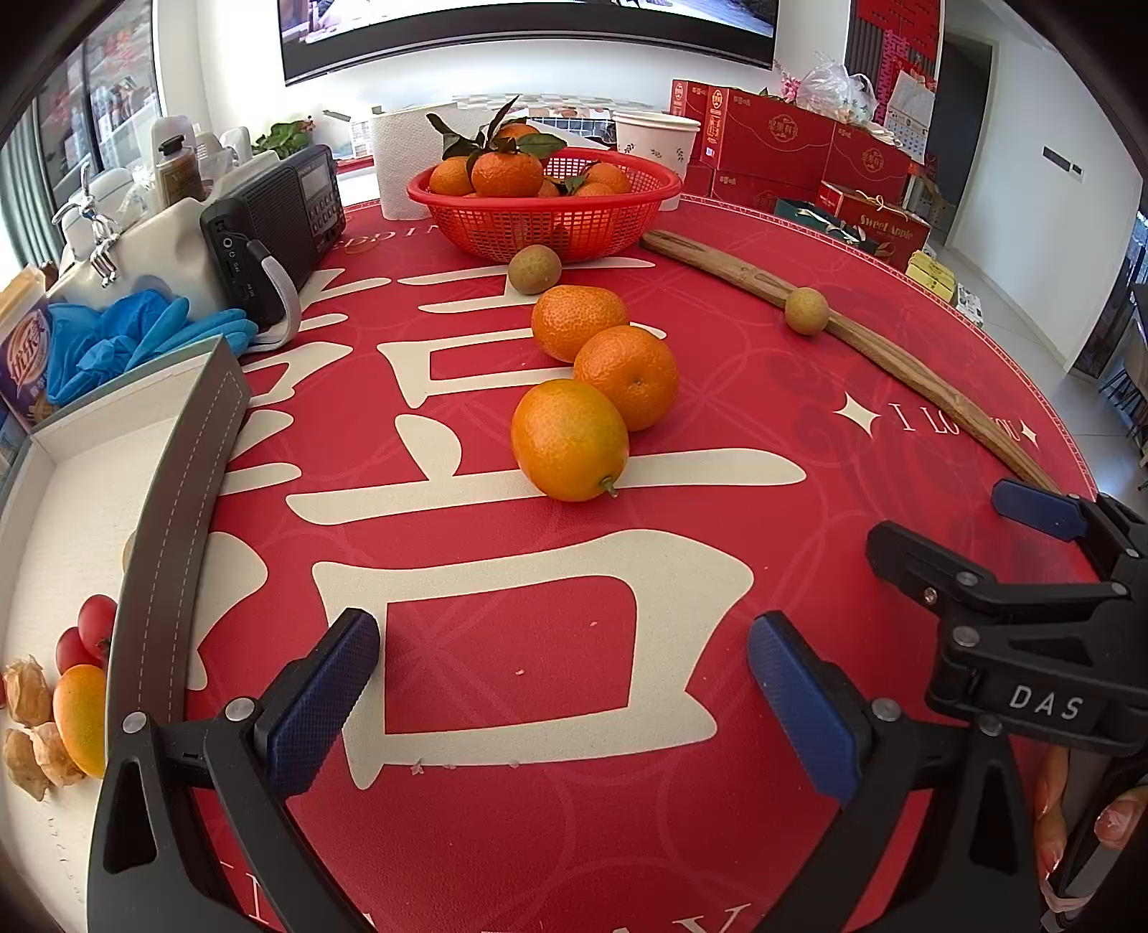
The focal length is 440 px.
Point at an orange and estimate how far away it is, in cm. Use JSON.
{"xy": [567, 435], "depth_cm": 11.7}
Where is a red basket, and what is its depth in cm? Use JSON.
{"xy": [492, 228], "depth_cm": 20.0}
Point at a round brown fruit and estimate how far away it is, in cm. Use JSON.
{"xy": [807, 309], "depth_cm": 18.6}
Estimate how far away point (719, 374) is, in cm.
17.9
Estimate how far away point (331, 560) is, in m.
0.126
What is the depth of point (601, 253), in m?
0.229
